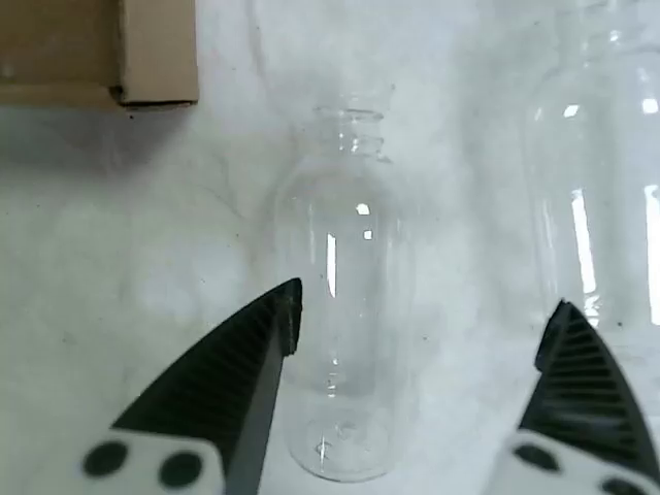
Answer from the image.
Is the camera more than 10 cm away from the spot at [136, 162]? (Y/N) Y
What is the depth value of the worktop at [125, 259], in cm? Just the number. 16.6
Depth estimate for the spot at [429, 219], please. Answer in cm. Just the number. 15.5
Determine the distance from the spot at [46, 449] to the worktop at [125, 259]. Answer in cm. Just the number. 9.3
Along the viewing direction, how far away is the spot at [232, 226], in cm? Just the number. 16.0
How far from the spot at [232, 226] is the spot at [136, 162], in cm? Just the number. 3.8
Guess how far the spot at [46, 449] is from the lens. Answer in cm. Just the number. 19.0
Report the depth value at the spot at [415, 298]. Answer in cm. Just the number. 16.3
